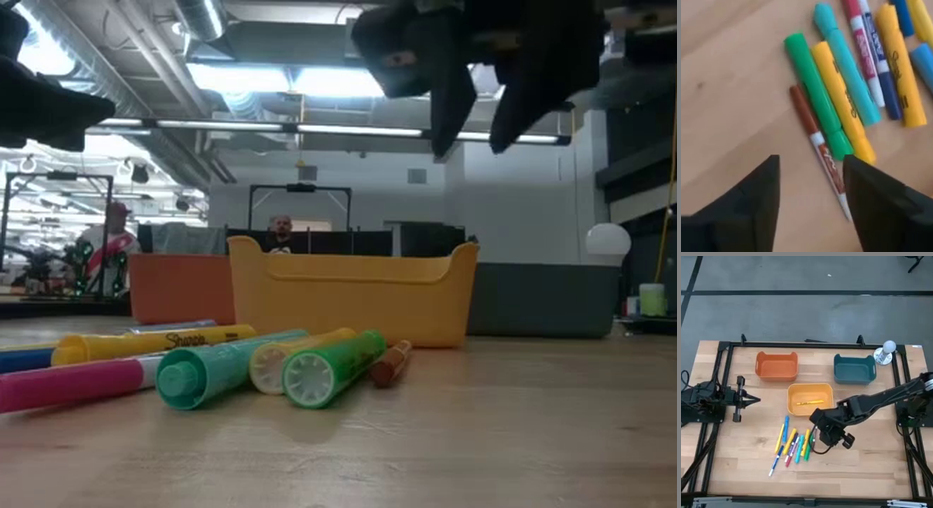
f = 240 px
(1) Could you work out how far sideways the hand must move to line up with the thin brown marker at pixel (816, 145)? Roughly is fine.
Solution: Right: 18 mm.
(2) In the approach direction, what's the distance between the fingertips and the thin brown marker at pixel (816, 145)? Roughly is fine.
Solution: Roughly 101 mm.
